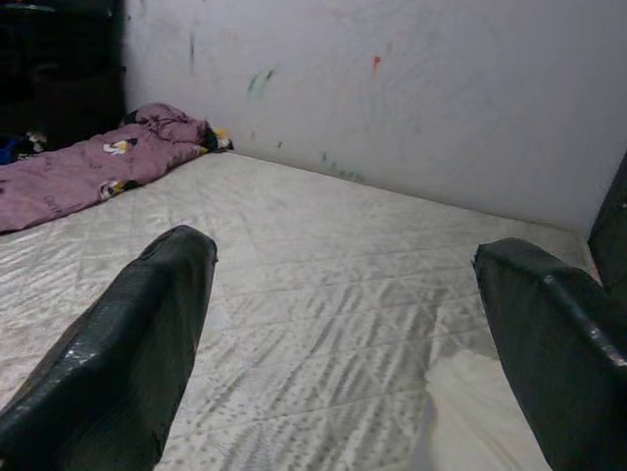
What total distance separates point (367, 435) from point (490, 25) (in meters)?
1.035

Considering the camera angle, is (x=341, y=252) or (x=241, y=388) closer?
(x=241, y=388)

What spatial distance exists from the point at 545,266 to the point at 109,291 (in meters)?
0.081

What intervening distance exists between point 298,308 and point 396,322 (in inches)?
7.44

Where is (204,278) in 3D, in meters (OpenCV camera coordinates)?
(-0.025, 0.011, 0.091)

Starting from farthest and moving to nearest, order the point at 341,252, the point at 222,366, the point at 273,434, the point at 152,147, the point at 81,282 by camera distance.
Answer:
the point at 152,147 → the point at 341,252 → the point at 81,282 → the point at 222,366 → the point at 273,434

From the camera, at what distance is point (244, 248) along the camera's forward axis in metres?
0.947

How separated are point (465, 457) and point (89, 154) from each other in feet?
4.608

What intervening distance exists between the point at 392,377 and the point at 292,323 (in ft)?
0.661

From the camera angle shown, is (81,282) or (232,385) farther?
(81,282)

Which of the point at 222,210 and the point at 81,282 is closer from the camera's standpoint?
the point at 81,282

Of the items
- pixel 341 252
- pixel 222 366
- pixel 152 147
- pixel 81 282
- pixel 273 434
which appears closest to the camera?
pixel 273 434

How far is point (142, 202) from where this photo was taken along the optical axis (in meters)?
1.134

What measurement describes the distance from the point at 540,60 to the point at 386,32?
42.5 cm

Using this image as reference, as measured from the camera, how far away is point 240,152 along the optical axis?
157.4 centimetres

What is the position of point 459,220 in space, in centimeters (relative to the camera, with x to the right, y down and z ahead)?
(43.0, -2.9, 115.7)

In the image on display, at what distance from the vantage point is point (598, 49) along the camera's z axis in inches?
37.42

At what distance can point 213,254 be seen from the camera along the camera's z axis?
0.099 meters

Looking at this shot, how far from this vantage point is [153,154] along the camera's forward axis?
54.45 inches

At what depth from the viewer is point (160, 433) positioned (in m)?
0.072

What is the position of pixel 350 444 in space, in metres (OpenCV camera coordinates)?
(0.051, 0.289, 0.534)

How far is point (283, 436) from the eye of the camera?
1.763 ft

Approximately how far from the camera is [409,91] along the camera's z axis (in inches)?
47.41
